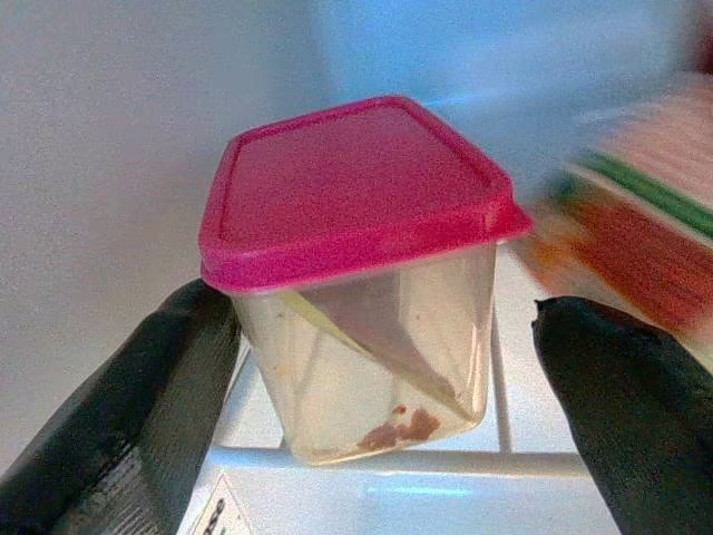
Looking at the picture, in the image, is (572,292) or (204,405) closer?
(204,405)

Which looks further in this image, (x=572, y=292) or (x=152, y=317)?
(x=572, y=292)

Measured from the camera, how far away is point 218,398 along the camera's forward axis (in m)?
0.089

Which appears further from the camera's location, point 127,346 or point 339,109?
point 339,109

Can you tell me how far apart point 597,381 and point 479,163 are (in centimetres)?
5.0

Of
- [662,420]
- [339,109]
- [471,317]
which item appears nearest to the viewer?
[662,420]

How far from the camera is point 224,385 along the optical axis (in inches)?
3.70

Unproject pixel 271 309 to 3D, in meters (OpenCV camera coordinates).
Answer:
(-0.016, 0.009, 0.083)

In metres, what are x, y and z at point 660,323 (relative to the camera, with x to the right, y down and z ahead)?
(0.063, 0.013, 0.093)

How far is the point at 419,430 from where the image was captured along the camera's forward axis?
10.9 centimetres

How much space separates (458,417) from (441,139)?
70 millimetres

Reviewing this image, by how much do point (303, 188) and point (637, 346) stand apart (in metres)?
0.068

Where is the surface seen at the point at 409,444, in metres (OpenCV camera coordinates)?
(0.013, 0.045, 0.112)

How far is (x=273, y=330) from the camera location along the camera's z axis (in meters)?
0.086

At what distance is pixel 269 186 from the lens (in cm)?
10.2

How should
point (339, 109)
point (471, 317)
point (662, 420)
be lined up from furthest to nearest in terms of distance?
point (339, 109) → point (471, 317) → point (662, 420)

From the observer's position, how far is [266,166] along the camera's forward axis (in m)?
0.114

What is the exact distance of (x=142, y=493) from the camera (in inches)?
2.37

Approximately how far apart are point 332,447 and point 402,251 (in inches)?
2.37

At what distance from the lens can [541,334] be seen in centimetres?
9.8

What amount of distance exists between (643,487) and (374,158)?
0.083 m

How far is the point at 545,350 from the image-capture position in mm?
98
